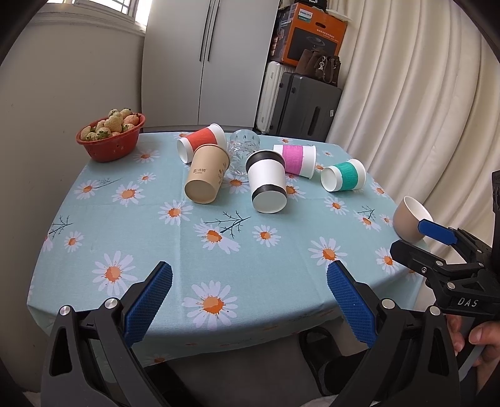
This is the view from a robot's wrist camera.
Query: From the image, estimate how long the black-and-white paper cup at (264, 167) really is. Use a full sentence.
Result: The physical length of the black-and-white paper cup at (264, 167) comes to roughly 0.111 m.
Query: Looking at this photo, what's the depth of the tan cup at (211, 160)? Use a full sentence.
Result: In this image, the depth of the tan cup at (211, 160) is roughly 0.300 m.
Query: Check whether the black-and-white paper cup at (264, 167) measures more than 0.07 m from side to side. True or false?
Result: False
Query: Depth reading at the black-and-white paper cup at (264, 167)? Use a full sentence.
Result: Along the camera's viewing axis, the black-and-white paper cup at (264, 167) is 0.309 m out.
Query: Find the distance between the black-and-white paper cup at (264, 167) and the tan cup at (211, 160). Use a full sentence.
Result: The distance from the black-and-white paper cup at (264, 167) to the tan cup at (211, 160) is 0.088 m.
